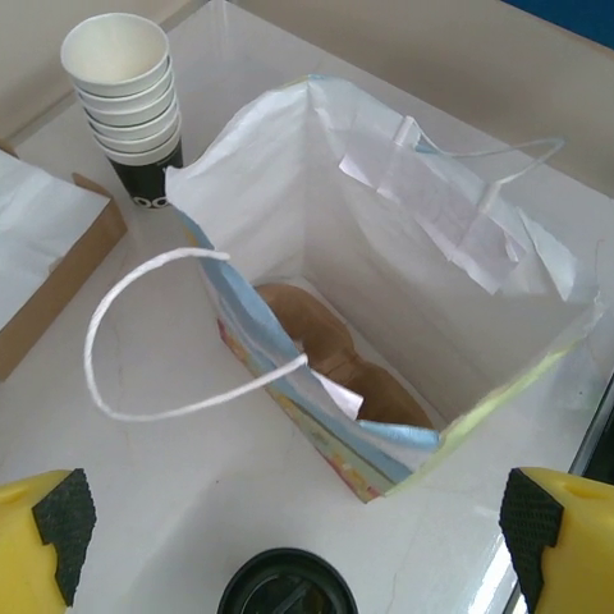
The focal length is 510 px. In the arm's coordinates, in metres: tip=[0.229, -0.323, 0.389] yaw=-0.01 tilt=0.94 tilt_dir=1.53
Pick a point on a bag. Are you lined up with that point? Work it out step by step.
Bag: at (311, 218)
Where the gripper would land if lowered vertically: (279, 550)
Offset right in the image: about 0.027 m
Offset up in the image: about 0.250 m
Image right, in the arm's axes = (cos(yaw), sin(yaw)) = (cos(-0.01), sin(-0.01)) = (1.000, -0.010)
Image up, in the arm's axes = (-sin(yaw), cos(yaw)) = (0.010, 1.000)
Move = offset right * image right + offset up * image up = 0.027 * (1.000, -0.010) + 0.250 * (0.010, 1.000) = (0.029, 0.250) m
New position = tip + move = (0.229, -0.323) + (0.029, 0.250) = (0.258, -0.073) m
Length of the move = sqrt(0.029^2 + 0.250^2) = 0.252 m
Lined up (within 0.02 m)? 0.252 >= 0.02, so no
